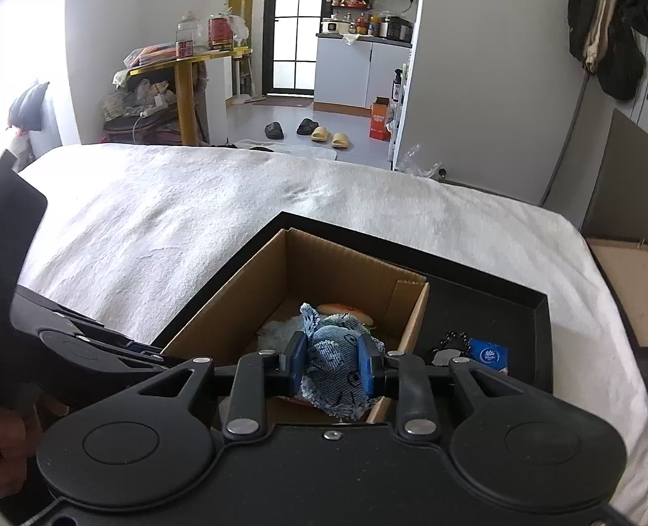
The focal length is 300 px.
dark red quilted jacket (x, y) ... Not in this picture.
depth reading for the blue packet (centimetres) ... 27.2
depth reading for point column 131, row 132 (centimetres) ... 101.9
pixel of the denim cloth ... column 338, row 364
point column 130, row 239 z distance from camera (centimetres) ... 40.6
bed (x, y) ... column 162, row 211
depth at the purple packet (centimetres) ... Purple packet not found.
